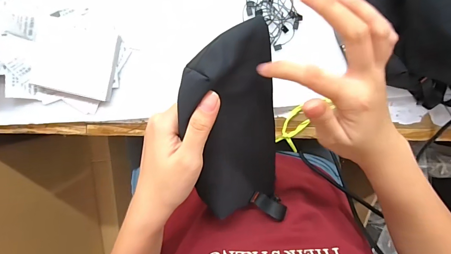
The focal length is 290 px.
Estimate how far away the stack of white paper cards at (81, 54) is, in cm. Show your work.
Opposite edges: (34, 46), (116, 62)
Real span ≈ 11.2 cm
Span in the image = sqrt((116 - 34)^2 + (62 - 46)^2) = 84 px
Depth = focal length * real span / span in the image = 290 * 11.2 / 84 = 38.7 cm
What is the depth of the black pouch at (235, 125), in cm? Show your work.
Opposite edges: (255, 16), (274, 219)
Real span ≈ 19.1 cm
Span in the image = sqrt((274 - 255)^2 + (219 - 16)^2) = 204 px
Depth = focal length * real span / span in the image = 290 * 19.1 / 204 = 27.2 cm
